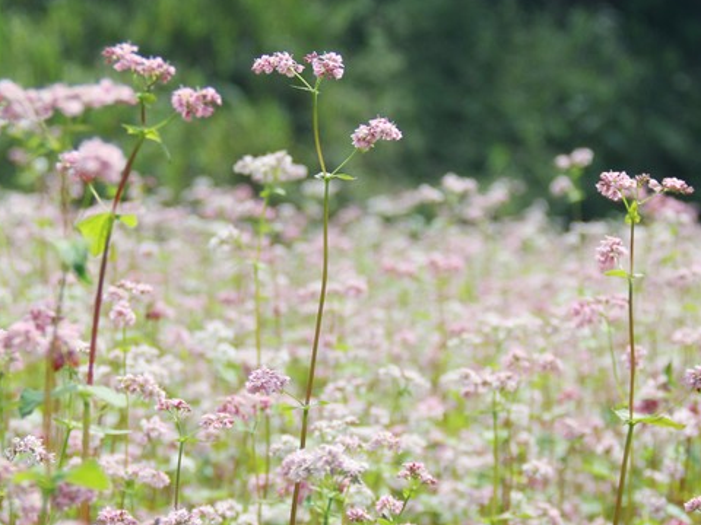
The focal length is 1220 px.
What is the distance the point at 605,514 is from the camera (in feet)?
14.4

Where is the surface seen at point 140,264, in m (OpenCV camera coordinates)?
(-1.11, 0.01, 6.39)

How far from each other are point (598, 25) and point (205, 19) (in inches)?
302

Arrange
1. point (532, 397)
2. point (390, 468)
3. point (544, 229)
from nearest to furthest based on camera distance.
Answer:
point (390, 468) → point (532, 397) → point (544, 229)

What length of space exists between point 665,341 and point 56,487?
435 cm

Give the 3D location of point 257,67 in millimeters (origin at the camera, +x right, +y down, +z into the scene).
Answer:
(-203, -426, 2654)

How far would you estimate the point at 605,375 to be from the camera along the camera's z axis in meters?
5.54

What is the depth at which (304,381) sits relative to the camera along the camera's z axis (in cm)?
545

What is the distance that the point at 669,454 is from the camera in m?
4.50

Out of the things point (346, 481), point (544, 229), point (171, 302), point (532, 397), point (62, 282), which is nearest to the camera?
point (62, 282)

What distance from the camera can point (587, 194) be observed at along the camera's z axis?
16.4m

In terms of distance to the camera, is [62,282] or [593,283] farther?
[593,283]

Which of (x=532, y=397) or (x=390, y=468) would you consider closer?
(x=390, y=468)

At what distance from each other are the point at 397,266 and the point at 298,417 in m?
1.59

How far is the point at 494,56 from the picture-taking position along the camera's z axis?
17.5 metres

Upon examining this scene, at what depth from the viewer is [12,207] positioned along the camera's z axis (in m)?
6.51

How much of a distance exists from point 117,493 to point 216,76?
11.5 m

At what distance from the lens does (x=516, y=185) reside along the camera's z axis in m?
10.6

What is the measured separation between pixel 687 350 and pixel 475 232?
549 cm

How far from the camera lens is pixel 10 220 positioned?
6852mm

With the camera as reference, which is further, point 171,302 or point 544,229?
point 544,229

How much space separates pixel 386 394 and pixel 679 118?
14210mm

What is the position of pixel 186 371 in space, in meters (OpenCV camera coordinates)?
(-0.69, 0.46, 5.09)
